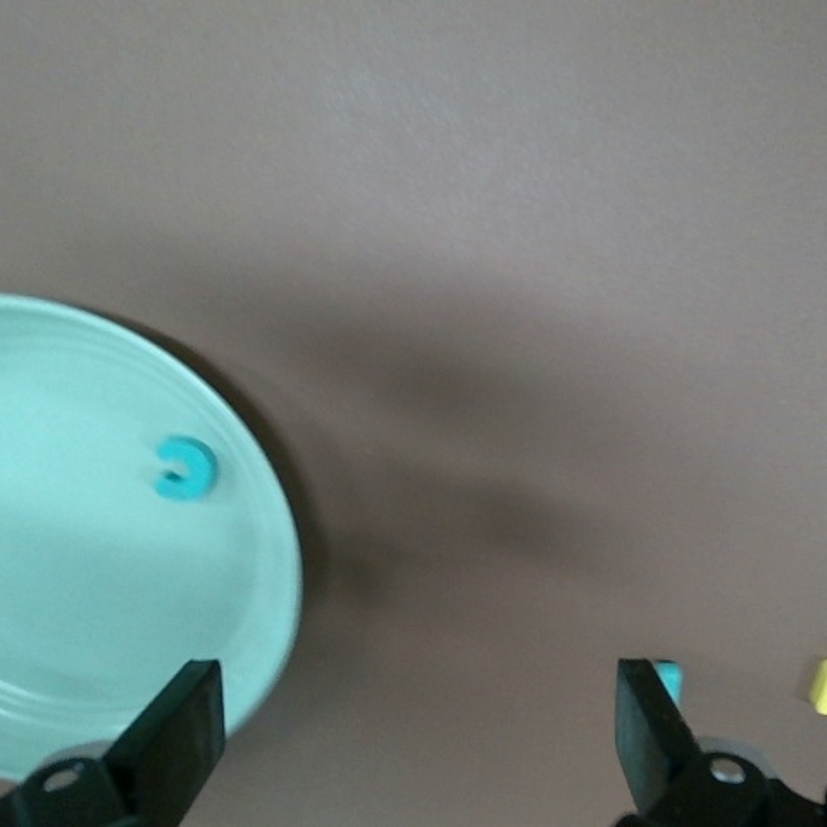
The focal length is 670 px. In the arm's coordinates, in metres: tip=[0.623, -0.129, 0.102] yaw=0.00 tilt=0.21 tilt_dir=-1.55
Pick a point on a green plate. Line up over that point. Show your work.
Green plate: pixel (261, 519)
Spot straight below the gripper: (435, 497)
Gap right in the image ~ -0.066 m
Gap up in the image ~ -0.002 m
Image right, in the arm's axes = (cos(yaw), sin(yaw)) = (cos(0.00), sin(0.00)) = (1.000, 0.000)
Image up, in the arm's axes = (-sin(yaw), cos(yaw)) = (0.000, 1.000)
Move = gap right * image right + gap up * image up = -0.066 * (1.000, 0.000) + (-0.002) * (0.000, 1.000) = (-0.066, -0.002) m
Goal = tip + move = (0.623, -0.129) + (-0.066, -0.002) = (0.557, -0.131) m
Distance to move = sqrt((-0.066)**2 + (-0.002)**2) = 0.066 m
Lined up already (within 0.02 m)? 0.066 >= 0.02, so no
